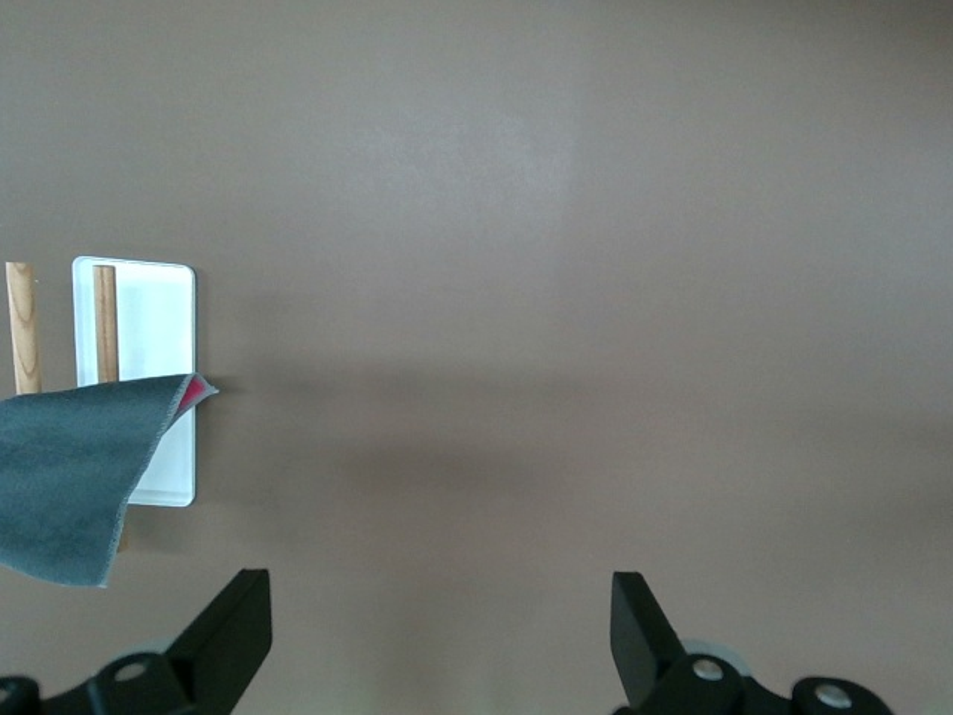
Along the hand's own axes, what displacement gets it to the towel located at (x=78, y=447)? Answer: Left by 294 mm, then down by 24 mm, then forward by 265 mm
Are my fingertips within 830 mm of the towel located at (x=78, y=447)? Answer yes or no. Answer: Yes
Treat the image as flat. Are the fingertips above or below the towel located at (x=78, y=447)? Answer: Below
